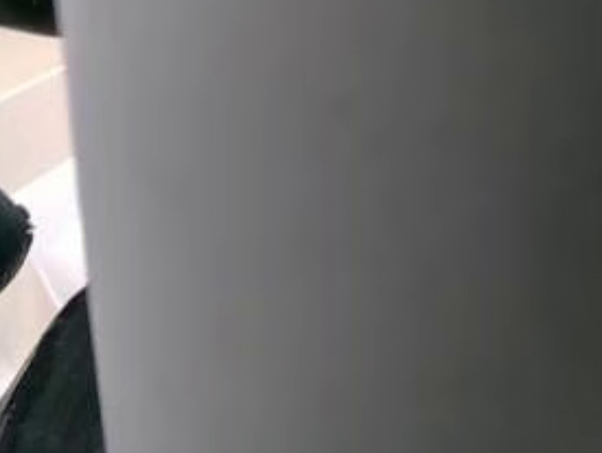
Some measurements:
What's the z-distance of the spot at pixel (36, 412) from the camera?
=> Approximately 7.0 cm.
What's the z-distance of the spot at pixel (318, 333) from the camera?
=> Approximately 5.4 cm.
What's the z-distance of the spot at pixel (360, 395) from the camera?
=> Approximately 5.5 cm.
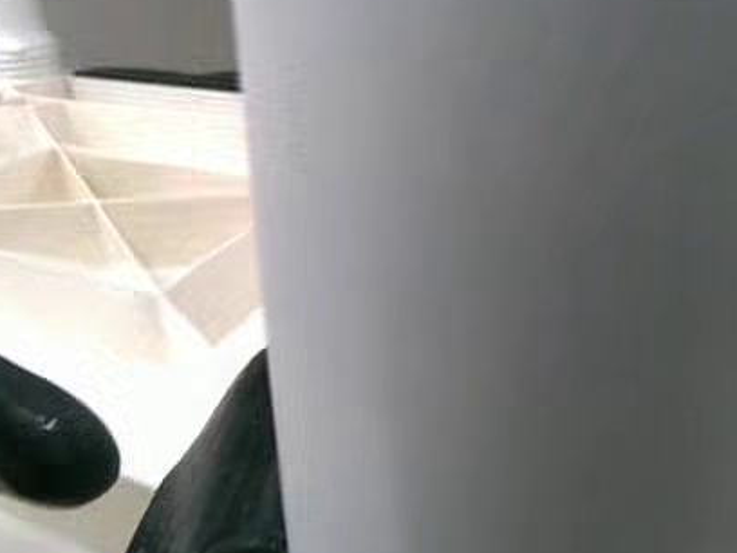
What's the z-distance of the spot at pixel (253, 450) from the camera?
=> Approximately 6.4 cm.
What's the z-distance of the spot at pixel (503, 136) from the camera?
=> Approximately 4.2 cm.
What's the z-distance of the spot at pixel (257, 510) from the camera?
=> Approximately 5.9 cm.
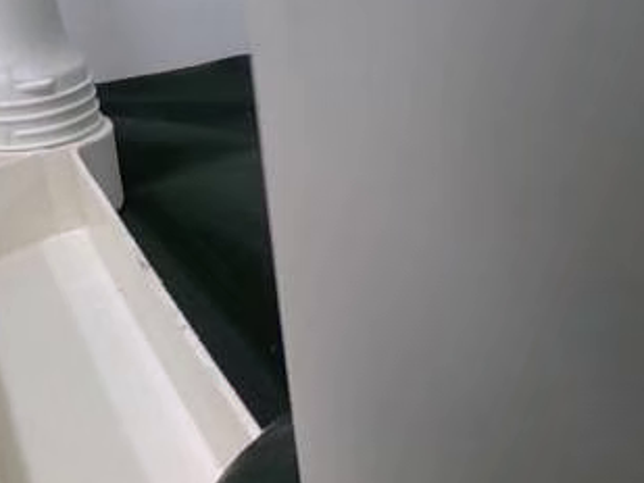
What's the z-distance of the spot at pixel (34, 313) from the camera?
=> Approximately 31.2 cm.
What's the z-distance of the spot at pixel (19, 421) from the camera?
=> Approximately 25.0 cm.
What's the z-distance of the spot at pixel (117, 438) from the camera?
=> Approximately 24.3 cm.
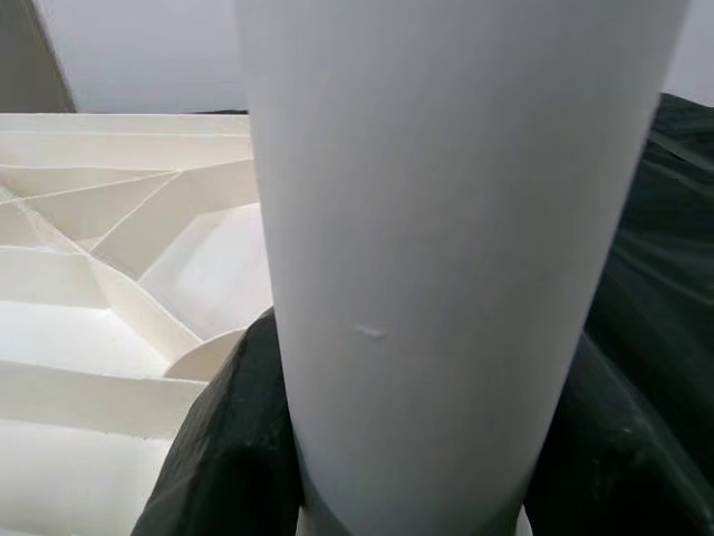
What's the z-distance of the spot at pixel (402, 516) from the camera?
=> Approximately 5.6 cm.
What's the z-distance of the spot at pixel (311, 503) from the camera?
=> Approximately 6.2 cm.
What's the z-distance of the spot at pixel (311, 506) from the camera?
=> Approximately 6.3 cm.
